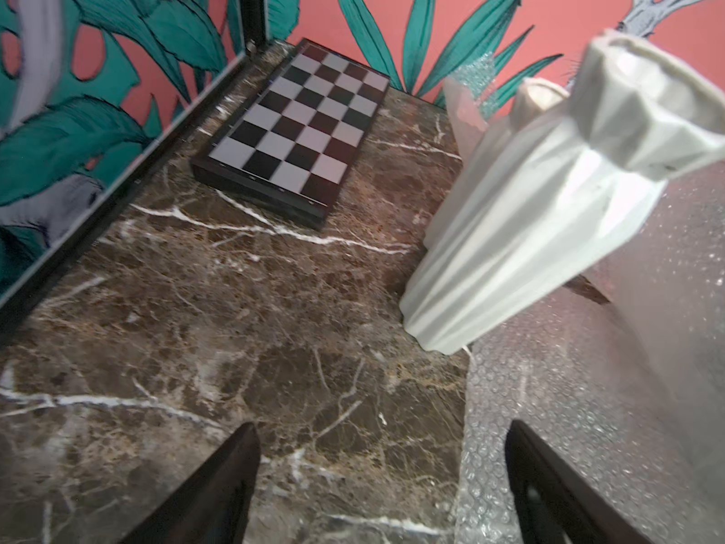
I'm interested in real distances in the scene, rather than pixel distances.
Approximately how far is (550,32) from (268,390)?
21.70 inches

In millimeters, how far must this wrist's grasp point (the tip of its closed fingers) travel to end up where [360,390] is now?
178

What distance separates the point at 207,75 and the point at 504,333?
508mm

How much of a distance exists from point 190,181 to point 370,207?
7.65 inches

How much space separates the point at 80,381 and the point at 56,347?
0.032 metres

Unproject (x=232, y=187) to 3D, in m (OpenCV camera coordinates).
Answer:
(-0.132, -0.082, 0.320)

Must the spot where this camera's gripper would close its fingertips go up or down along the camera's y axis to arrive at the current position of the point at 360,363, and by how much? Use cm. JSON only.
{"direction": "down", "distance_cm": 2.9}

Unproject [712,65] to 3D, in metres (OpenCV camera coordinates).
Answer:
(0.481, -0.264, 0.381)

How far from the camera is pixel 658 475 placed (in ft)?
0.923

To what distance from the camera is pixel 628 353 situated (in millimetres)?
340

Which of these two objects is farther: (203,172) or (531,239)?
(203,172)

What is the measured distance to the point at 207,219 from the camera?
31.4cm

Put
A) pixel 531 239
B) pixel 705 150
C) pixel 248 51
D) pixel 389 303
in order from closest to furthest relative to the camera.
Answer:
pixel 705 150, pixel 531 239, pixel 389 303, pixel 248 51

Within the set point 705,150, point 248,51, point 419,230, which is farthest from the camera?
point 248,51

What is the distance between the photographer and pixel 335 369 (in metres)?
0.272

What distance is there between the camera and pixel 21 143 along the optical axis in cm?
25.8

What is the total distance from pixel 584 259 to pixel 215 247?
29.7 centimetres

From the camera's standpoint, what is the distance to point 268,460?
0.766ft

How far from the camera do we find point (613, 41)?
116 millimetres

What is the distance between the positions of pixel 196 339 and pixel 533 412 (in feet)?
1.019

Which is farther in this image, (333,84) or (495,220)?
(333,84)

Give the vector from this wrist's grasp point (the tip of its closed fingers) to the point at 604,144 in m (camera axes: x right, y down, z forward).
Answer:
(0.092, -0.096, 0.019)

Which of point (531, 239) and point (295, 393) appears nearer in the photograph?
point (531, 239)

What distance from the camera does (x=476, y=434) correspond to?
26.9 cm

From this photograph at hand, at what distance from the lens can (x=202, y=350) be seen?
0.848 ft

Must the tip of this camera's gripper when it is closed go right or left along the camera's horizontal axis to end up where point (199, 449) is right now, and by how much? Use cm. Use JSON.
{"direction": "left", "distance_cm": 12.2}

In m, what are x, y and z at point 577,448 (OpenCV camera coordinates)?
(0.204, 0.156, 0.279)
